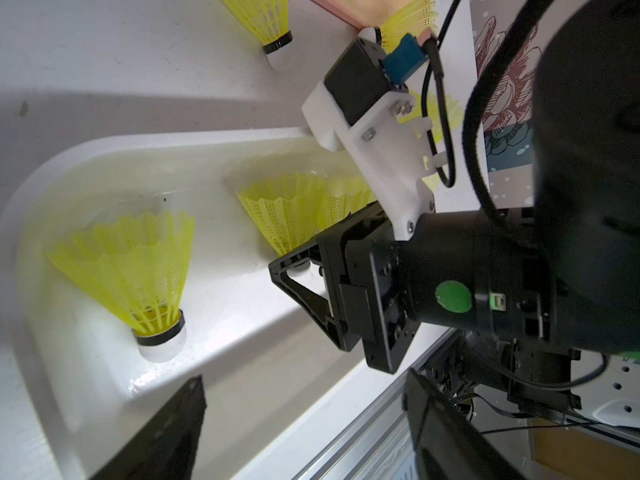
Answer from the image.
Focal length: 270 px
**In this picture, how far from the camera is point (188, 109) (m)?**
0.183 m

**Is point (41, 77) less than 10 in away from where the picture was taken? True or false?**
True

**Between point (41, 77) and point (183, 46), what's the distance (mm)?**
84 mm

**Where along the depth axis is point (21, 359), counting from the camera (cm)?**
8.7 cm

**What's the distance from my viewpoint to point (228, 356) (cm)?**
19.8 cm

